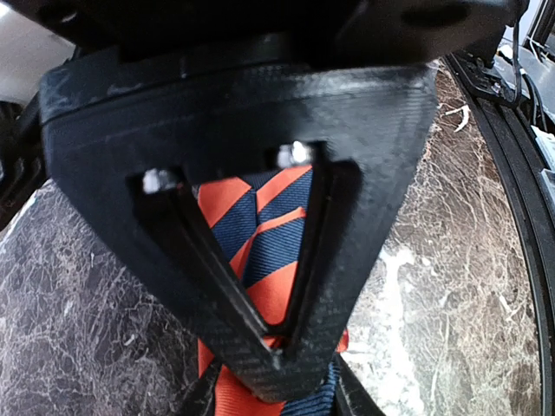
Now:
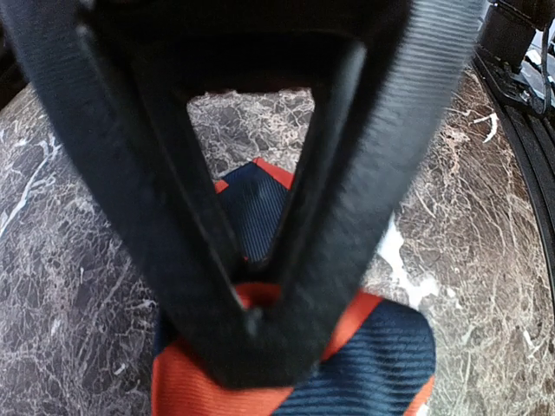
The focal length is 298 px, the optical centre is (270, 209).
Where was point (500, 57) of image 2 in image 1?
[473, 53]
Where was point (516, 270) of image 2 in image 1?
[488, 242]
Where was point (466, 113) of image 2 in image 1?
[439, 106]
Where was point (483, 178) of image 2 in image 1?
[454, 163]
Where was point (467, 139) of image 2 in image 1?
[439, 129]
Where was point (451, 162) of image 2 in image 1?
[423, 150]
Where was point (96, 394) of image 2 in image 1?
[108, 365]
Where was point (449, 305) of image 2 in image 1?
[425, 272]
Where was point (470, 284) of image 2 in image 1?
[444, 254]
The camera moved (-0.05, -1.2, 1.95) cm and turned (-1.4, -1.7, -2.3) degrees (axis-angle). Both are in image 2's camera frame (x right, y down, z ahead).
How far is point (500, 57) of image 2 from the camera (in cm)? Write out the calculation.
In image 1: (473, 53)
Lens distortion: too large to triangulate
Estimated depth: about 23.2 cm
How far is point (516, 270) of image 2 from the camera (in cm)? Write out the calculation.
In image 1: (488, 242)
Lens distortion: too large to triangulate
Estimated depth: about 12.3 cm
